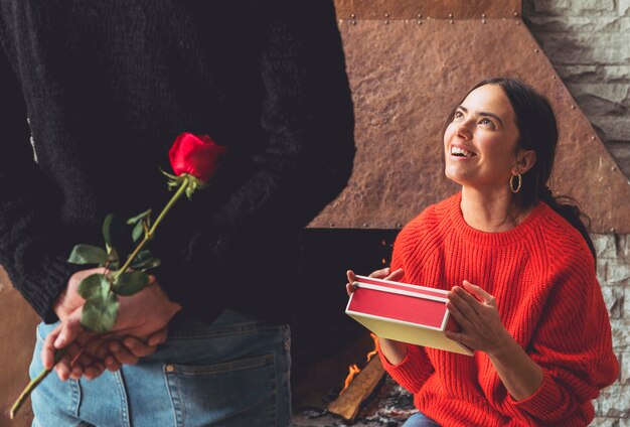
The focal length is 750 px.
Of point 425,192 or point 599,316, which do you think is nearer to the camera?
point 599,316

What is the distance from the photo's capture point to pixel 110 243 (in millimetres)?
728

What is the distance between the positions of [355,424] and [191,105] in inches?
64.1

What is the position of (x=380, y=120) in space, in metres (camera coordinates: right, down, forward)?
(0.18, -0.25, 2.05)

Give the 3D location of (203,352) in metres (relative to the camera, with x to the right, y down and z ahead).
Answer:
(-0.12, 0.14, 0.78)

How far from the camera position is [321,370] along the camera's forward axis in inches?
98.5

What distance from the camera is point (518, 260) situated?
1336mm

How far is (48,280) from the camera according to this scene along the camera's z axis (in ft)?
2.54

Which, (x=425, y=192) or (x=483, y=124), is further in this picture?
(x=425, y=192)

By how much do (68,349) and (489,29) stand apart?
1.59 metres

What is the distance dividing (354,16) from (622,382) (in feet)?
4.10

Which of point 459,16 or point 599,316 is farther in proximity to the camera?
point 459,16

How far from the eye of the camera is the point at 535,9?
6.88 feet

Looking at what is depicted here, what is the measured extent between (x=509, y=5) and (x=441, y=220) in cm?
83

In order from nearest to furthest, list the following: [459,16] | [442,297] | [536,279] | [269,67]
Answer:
[269,67] < [442,297] < [536,279] < [459,16]

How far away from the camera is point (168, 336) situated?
0.78m

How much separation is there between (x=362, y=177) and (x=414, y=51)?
1.20ft

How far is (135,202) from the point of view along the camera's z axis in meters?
0.80

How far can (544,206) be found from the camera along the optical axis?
140 cm

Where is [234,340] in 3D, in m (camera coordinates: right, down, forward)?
(-0.08, 0.13, 0.79)

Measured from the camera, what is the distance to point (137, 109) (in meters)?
0.77

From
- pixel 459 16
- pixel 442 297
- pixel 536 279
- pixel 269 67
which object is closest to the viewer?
pixel 269 67

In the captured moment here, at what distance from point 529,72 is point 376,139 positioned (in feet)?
1.44
